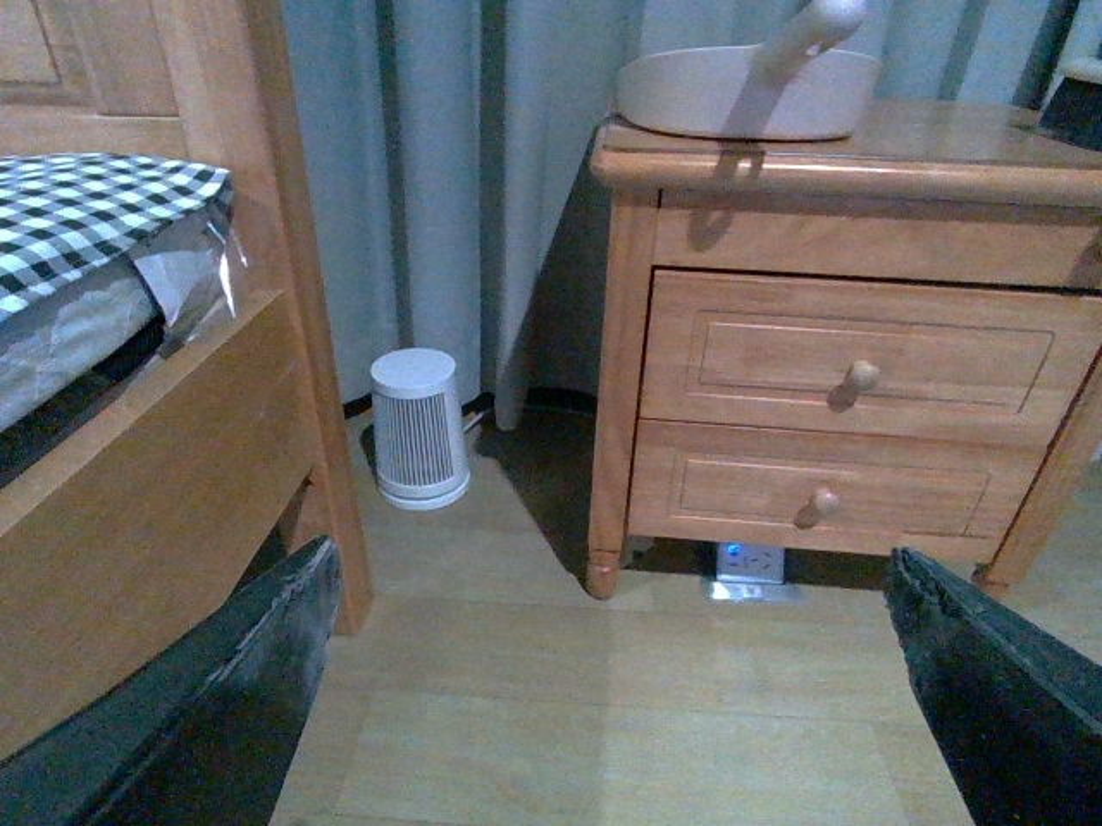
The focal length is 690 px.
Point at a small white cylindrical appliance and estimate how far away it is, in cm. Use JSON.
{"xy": [422, 472], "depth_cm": 91.1}
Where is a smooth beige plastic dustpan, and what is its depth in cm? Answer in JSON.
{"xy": [786, 86], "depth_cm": 52.6}
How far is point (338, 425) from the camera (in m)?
0.634
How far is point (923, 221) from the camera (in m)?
0.521
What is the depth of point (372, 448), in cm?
104.1
